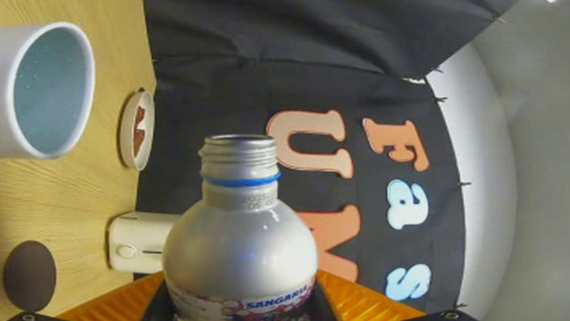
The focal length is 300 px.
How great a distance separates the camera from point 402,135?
46.18 inches

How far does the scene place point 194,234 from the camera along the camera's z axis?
0.102 metres

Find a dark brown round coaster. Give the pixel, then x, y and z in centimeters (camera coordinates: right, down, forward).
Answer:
[29, 275], at (-24.3, 13.1, 18.9)

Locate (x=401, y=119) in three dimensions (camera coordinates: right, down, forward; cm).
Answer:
(50.4, -19.9, 120.3)

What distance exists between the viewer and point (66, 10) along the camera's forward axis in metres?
0.199

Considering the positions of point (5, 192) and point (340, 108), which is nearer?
point (5, 192)

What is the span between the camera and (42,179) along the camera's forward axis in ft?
0.739

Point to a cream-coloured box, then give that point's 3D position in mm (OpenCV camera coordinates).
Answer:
[136,242], at (-272, 177, 488)

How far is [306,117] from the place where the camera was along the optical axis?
1082mm

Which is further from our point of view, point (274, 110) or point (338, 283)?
point (274, 110)

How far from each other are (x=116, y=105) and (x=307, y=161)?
2.270 ft

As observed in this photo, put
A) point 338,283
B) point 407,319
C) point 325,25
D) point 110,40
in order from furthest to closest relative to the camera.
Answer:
point 325,25 → point 110,40 → point 338,283 → point 407,319

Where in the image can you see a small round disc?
[136, 129]

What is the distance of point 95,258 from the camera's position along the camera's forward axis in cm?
41.9

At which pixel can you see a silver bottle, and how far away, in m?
(240,255), 0.096 m

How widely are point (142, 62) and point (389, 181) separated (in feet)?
3.071

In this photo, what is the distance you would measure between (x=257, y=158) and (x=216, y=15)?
865 millimetres

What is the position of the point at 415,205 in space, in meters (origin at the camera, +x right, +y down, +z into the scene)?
(0.518, 0.192, 1.077)

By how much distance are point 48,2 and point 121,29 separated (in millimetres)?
256

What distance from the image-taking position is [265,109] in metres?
1.041

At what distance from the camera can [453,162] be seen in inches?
47.71
